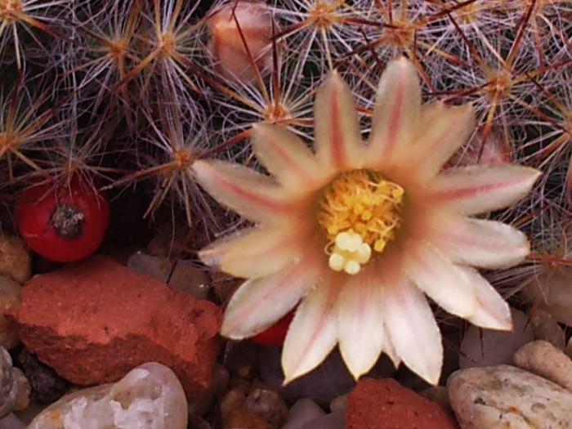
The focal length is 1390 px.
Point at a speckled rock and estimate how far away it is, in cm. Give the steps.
Location: (116, 324)
Edge pixels: (15, 306), (217, 344)
Span in the image = √((217 - 15)² + (344 - 306)²) = 206 px
Physical span ≈ 1.3 cm
Distance from the camera = focal length × physical span / span in the image = 1390 × 1.3 / 206 = 8.8 cm
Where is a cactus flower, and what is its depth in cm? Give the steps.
Location: (367, 230)
Edge pixels: (225, 271), (536, 171)
Span in the image = √((536 - 225)² + (271 - 171)²) = 327 px
Physical span ≈ 1.7 cm
Distance from the camera = focal length × physical span / span in the image = 1390 × 1.7 / 327 = 7.2 cm
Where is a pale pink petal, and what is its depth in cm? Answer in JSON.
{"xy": [481, 187], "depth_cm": 7.0}
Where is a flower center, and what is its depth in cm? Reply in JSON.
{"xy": [359, 217], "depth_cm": 7.4}
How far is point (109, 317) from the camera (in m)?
0.085
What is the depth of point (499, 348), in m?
0.087
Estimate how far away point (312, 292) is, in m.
0.073
